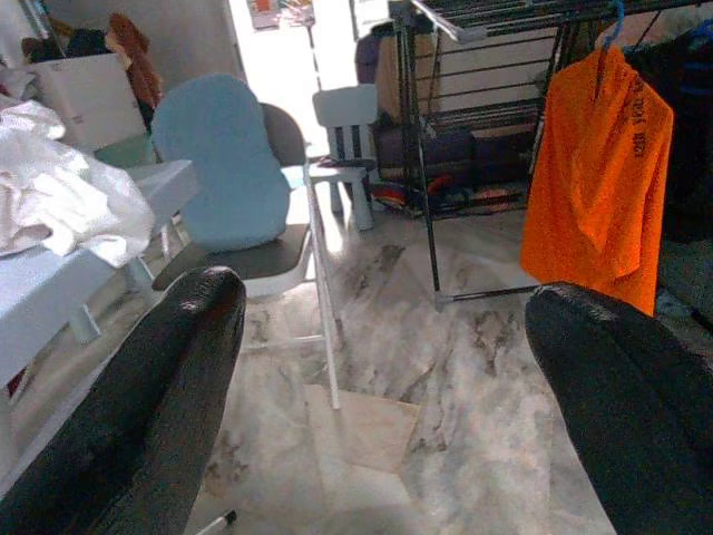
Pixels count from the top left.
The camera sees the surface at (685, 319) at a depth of 1.31 meters.
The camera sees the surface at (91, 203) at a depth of 0.42 meters.
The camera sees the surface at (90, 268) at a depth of 0.42 meters.
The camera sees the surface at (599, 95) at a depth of 0.87 meters.
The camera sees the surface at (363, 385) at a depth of 1.26 meters.
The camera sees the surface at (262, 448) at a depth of 1.11 meters.
